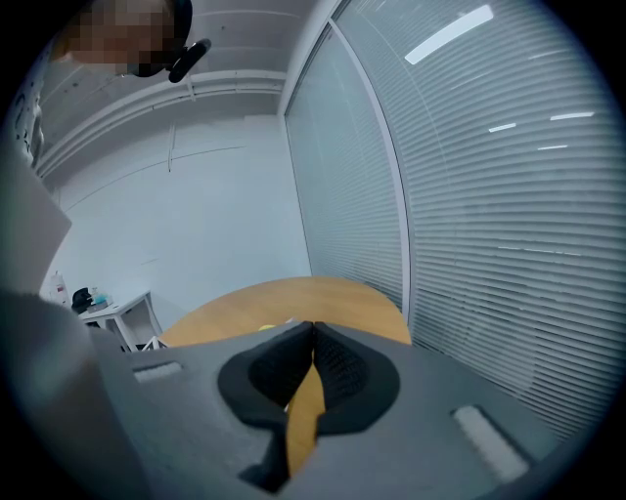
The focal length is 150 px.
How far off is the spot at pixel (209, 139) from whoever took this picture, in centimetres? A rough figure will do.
131 cm
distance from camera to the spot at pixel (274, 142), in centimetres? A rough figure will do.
154 cm
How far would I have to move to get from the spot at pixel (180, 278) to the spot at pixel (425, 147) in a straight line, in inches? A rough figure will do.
83 in
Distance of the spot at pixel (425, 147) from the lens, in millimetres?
339 mm
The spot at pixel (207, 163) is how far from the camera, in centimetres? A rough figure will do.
133 cm
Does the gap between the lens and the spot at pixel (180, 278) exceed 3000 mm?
no
